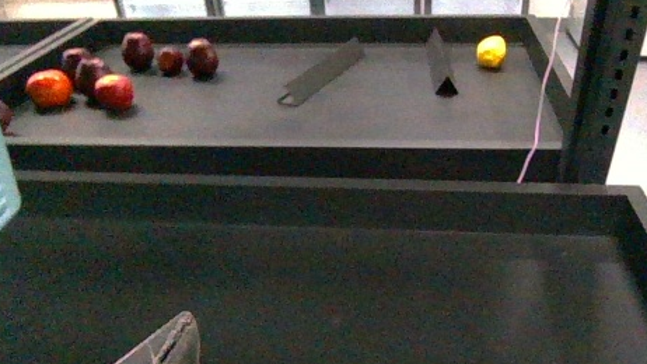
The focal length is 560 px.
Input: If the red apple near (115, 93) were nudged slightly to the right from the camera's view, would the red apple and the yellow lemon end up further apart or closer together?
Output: closer together
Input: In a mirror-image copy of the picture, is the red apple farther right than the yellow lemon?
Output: yes
